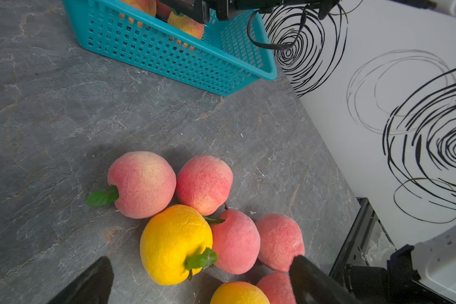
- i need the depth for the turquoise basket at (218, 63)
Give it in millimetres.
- It's roughly 299 mm from the lens.
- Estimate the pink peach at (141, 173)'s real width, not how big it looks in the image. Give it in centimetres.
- Just about 6.2 cm.
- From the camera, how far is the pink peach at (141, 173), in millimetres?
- Its depth is about 192 mm.
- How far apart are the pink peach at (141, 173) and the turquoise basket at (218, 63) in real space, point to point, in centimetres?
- ~20.9 cm
